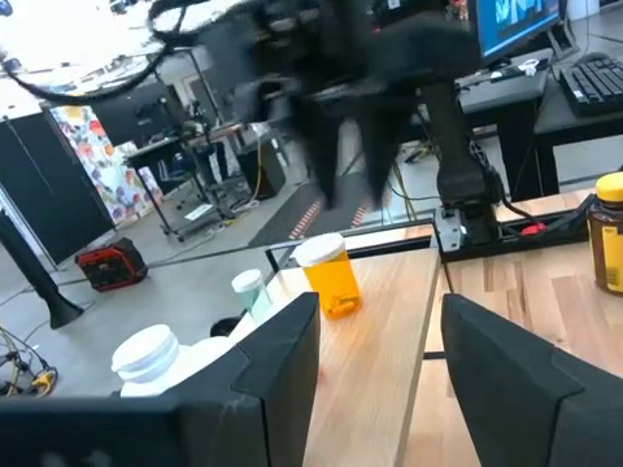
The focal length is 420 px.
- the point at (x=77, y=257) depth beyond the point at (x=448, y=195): 2989 millimeters
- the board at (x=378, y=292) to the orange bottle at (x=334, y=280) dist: 50 millimeters
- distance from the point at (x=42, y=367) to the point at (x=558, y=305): 3128 millimeters
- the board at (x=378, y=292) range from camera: 388 millimeters
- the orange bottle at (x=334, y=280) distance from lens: 365 millimeters
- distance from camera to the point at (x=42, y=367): 2767 millimeters
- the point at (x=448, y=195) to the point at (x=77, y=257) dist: 3671 millimeters
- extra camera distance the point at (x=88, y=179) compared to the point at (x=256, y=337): 4322 millimeters
